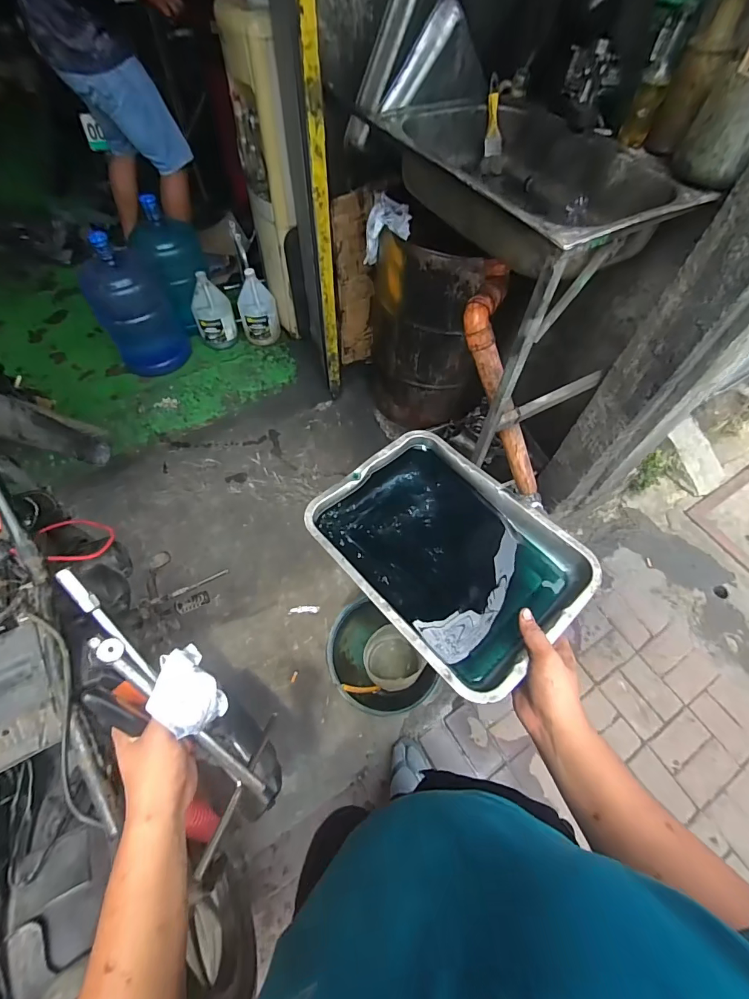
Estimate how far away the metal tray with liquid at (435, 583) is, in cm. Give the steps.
Edge pixels: (373, 455), (557, 640)
Real size: about 36.7 cm
Size in pixels = sqrt((557 - 373)^2 + (640 - 455)^2) = 261 px
Focal length: about 420 px
Distance from the camera = focal length * real size / size in pixels = 420 * 36.7 / 261 = 59.1 cm
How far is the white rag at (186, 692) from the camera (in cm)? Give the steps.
Edge pixels: (160, 657), (204, 730)
Real size: about 8.9 cm
Size in pixels = sqrt((204 - 160)^2 + (730 - 657)^2) = 85 px
Distance from the camera = focal length * real size / size in pixels = 420 * 8.9 / 85 = 44.0 cm
